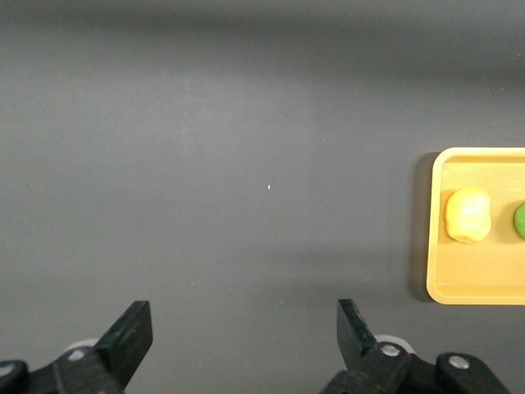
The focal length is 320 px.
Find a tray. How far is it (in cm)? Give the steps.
Location: (481, 272)
Edges: (475, 148), (475, 303)
Size in the image = 303 - 148 = 155 px
True size ~ 26.5 cm
Distance from the camera = focal length * true size / size in the image = 320 * 26.5 / 155 = 54.7 cm
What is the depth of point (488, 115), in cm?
53.7
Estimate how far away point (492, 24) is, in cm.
52.4
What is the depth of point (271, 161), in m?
0.55
